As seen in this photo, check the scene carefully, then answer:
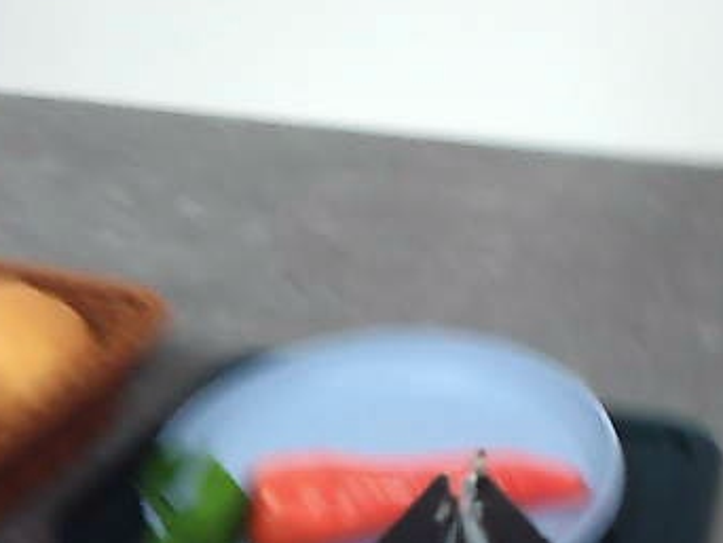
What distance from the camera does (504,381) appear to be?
46.5 cm

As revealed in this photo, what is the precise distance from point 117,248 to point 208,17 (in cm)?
30.3

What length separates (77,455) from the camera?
18.61 inches

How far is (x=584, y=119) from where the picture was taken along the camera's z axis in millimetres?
783

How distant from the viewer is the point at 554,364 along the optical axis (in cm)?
51.3

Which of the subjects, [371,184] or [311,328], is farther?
[371,184]

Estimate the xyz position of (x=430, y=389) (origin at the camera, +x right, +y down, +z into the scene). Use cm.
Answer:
(3.4, 6.0, 47.6)

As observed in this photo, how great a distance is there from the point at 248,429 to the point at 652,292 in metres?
0.266

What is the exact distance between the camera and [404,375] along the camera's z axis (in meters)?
0.484

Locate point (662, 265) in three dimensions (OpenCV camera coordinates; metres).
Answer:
(0.193, -0.004, 0.598)

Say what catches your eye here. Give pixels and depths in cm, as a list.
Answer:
- plate [383, 394]: 47.9 cm
- carrot [383, 497]: 38.0 cm

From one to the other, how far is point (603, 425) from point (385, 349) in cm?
12.7

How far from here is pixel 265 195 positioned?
2.446ft

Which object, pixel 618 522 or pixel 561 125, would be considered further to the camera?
pixel 561 125

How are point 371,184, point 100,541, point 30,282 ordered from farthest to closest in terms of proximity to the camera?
point 371,184 → point 30,282 → point 100,541

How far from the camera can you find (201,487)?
0.357 meters

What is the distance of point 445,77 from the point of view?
82.1 centimetres

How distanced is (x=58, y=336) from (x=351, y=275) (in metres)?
0.212
